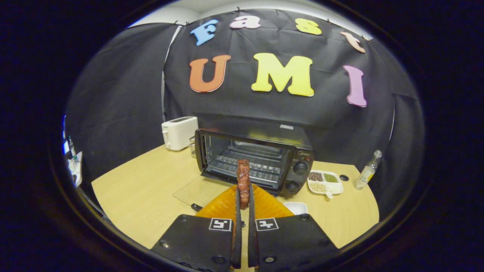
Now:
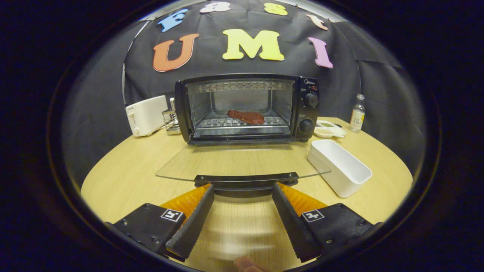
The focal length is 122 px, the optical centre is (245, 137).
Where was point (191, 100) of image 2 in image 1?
[208, 144]
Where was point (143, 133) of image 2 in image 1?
[174, 148]
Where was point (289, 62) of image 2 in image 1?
[318, 99]
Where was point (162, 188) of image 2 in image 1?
[174, 200]
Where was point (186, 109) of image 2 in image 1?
[202, 150]
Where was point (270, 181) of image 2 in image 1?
hidden
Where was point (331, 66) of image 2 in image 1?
[364, 105]
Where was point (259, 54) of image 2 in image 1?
[288, 87]
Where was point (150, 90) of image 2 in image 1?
[186, 106]
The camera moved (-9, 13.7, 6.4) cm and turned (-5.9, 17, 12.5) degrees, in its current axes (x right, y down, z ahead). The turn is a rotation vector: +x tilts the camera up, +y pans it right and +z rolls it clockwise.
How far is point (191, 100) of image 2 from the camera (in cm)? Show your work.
Same point in image 1: (208, 144)
Lens distortion: too large to triangulate
Depth by eye ≈ 28.0 cm
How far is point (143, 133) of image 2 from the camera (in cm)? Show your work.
Same point in image 1: (174, 148)
Lens distortion: too large to triangulate
Depth by eye ≈ 38.3 cm
